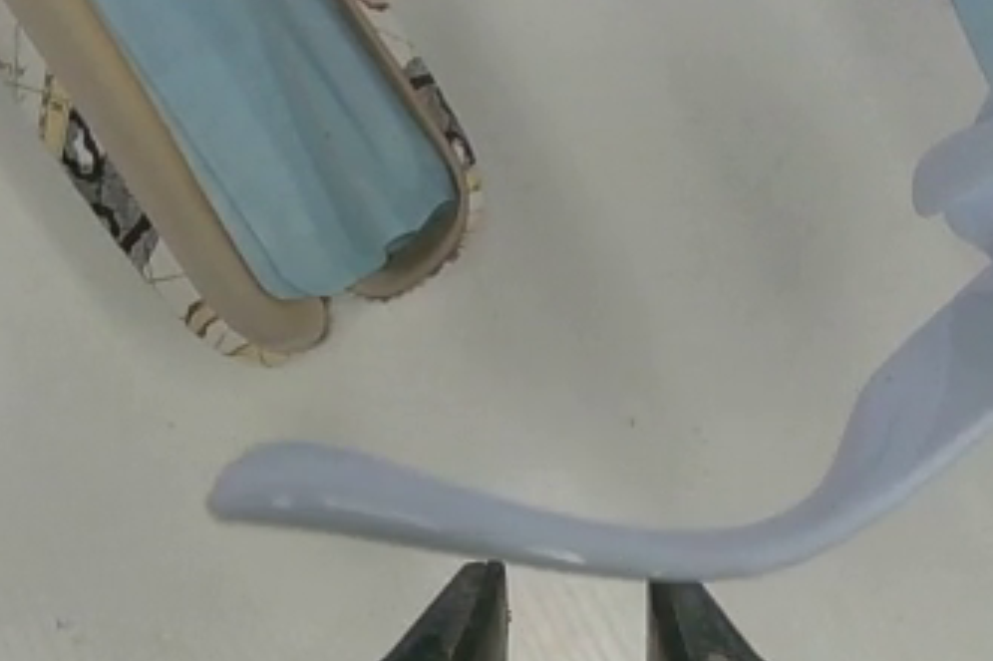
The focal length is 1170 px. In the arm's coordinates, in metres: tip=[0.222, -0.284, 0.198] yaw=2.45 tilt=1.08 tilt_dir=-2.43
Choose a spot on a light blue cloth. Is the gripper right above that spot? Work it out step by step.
Light blue cloth: pixel (228, 52)
Spot straight below the gripper: (389, 619)
Gap right in the image ≈ -0.049 m
Gap up in the image ≈ 0.152 m
Image right, in the arm's axes = (cos(yaw), sin(yaw)) = (cos(2.45), sin(2.45)) = (-0.770, 0.638)
Image up, in the arm's axes = (-sin(yaw), cos(yaw)) = (-0.638, -0.770)
Move = gap right × image right + gap up × image up = -0.049 × (-0.770, 0.638) + 0.152 × (-0.638, -0.770) = (-0.059, -0.148) m
Goal = tip + move = (0.222, -0.284) + (-0.059, -0.148) = (0.163, -0.432) m
Length of the move = √((-0.059)² + (-0.148)²) = 0.159 m
Lined up (within 0.02 m)? 0.159 ≥ 0.02, so no
